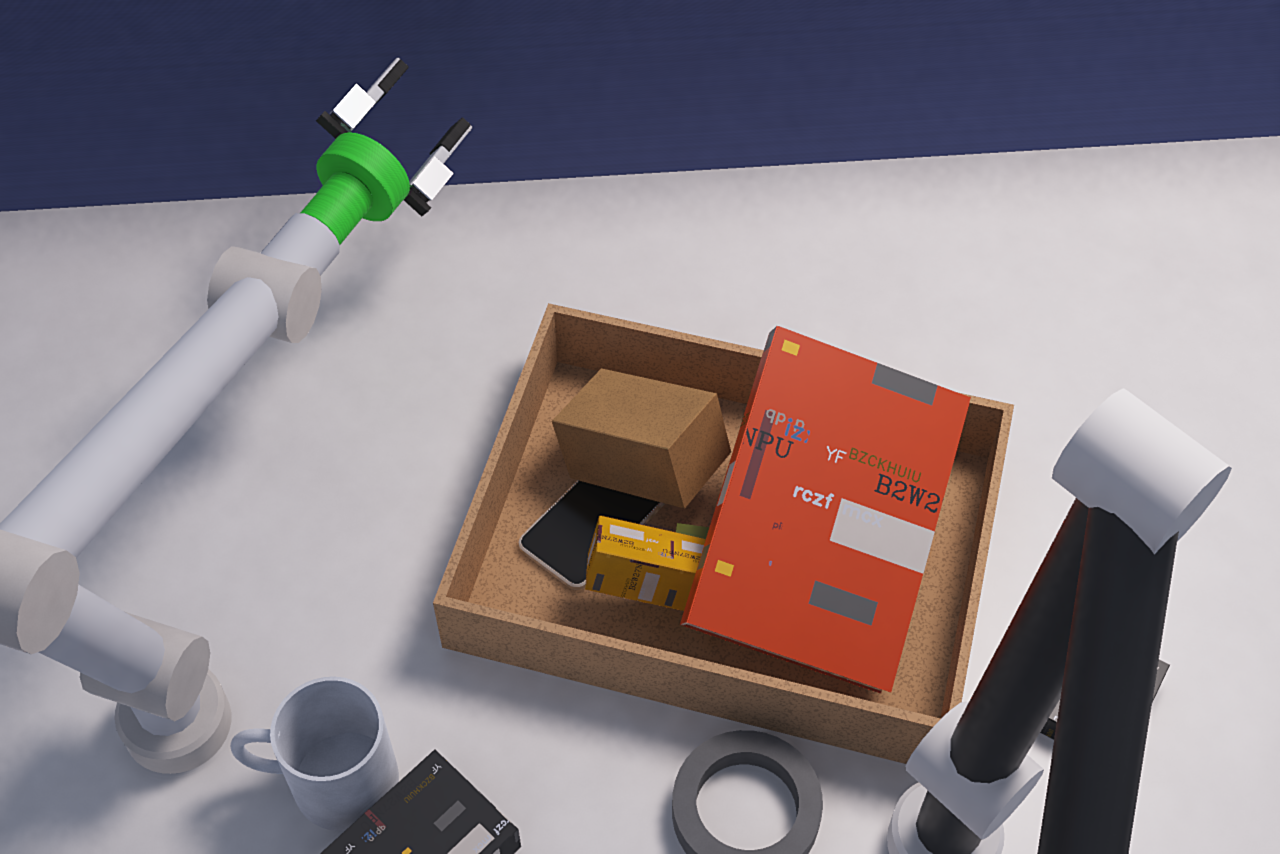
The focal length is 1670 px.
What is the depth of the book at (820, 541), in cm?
131.0
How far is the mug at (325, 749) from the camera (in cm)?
121.9
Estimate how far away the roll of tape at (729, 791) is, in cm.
124.1
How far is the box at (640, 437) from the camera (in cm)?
135.3
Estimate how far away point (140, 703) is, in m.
1.18
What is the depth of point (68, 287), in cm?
153.2
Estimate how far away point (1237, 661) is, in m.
1.32
